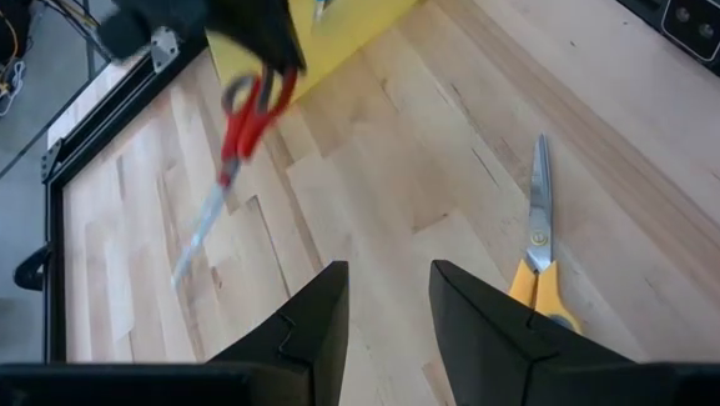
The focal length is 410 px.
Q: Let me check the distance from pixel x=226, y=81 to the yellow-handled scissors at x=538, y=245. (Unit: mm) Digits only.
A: 341
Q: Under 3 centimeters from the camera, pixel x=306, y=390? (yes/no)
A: no
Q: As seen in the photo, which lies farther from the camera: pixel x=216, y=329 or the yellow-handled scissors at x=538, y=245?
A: pixel x=216, y=329
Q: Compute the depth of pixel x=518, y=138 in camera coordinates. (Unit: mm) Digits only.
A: 319
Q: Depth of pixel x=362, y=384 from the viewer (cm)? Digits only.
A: 32.2
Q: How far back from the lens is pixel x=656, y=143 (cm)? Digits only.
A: 27.2
